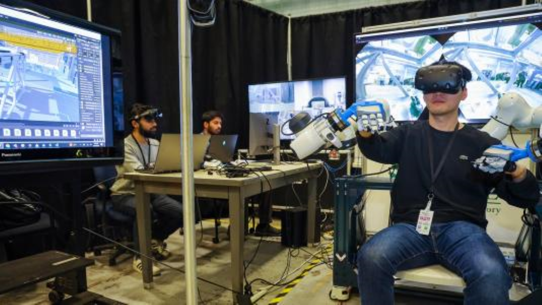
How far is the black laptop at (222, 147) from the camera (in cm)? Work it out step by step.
Edge pixels: (207, 148), (236, 148)
True size ≈ 22.7 cm
Size in pixels = 236 − 207 = 29 px
Focal length ≈ 350 px
Depth = focal length × true size ÷ size in pixels = 350 × 22.7 ÷ 29 = 274.0 cm
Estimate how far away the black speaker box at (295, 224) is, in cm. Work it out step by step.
Edge pixels: (294, 207), (293, 247)
True size ≈ 35.0 cm
Size in pixels = √((294 − 293)² + (247 − 207)²) = 40 px
Depth = focal length × true size ÷ size in pixels = 350 × 35.0 ÷ 40 = 306.2 cm
